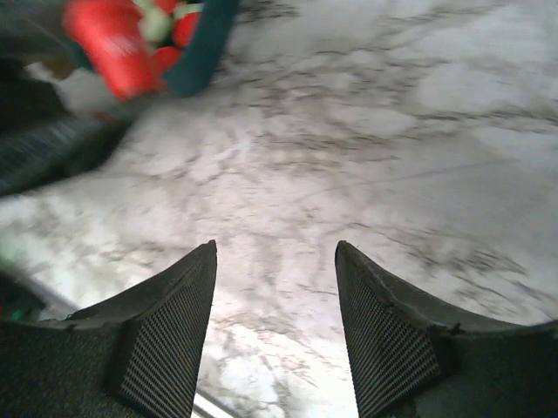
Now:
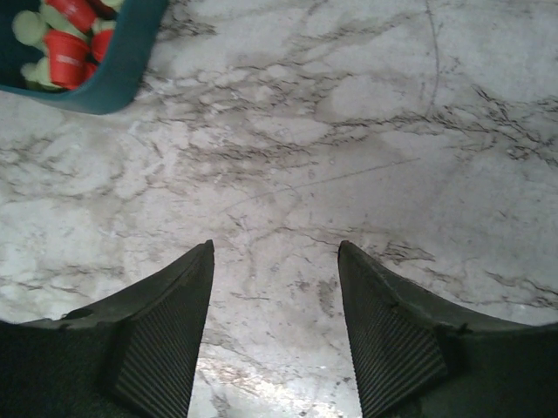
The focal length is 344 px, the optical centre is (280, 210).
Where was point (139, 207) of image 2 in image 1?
[213, 191]
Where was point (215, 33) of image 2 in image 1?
[297, 15]
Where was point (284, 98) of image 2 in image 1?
[367, 87]
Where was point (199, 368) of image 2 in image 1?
[262, 354]
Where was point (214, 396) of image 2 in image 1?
[276, 382]
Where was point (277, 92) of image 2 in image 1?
[360, 80]
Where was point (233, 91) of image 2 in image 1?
[313, 78]
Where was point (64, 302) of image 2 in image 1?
[141, 275]
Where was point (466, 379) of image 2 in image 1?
on the gripper
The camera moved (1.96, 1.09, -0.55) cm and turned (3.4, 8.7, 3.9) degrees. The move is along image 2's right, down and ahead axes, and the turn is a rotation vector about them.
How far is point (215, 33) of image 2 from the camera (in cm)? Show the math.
In image 1: (297, 15)
Lens distortion: small
Without the rotation = (297, 15) rotated by (-3.4, -8.7, -3.9) degrees = (233, 41)
Shift in x = 233 - 215 = 18 px
Pixels from centre = 233 - 280 = -47 px
Depth = (focal length × move right - pixels from centre × move ahead) / shift = (344 × 1.96 - (-47) × (-0.55)) / 18 = (674.24 - 25.85) / 18 = 648.39 / 18 = 36.0 cm
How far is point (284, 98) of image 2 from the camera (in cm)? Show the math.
In image 1: (367, 87)
Lens distortion: small
Without the rotation = (367, 87) rotated by (-3.4, -8.7, -3.9) degrees = (305, 109)
Shift in x = 305 - 284 = 21 px
Pixels from centre = 305 - 280 = 25 px
Depth = (focal length × move right - pixels from centre × move ahead) / shift = (344 × 1.96 - 25 × (-0.55)) / 21 = (674.24 - (-13.75)) / 21 = 687.99 / 21 = 32.8 cm
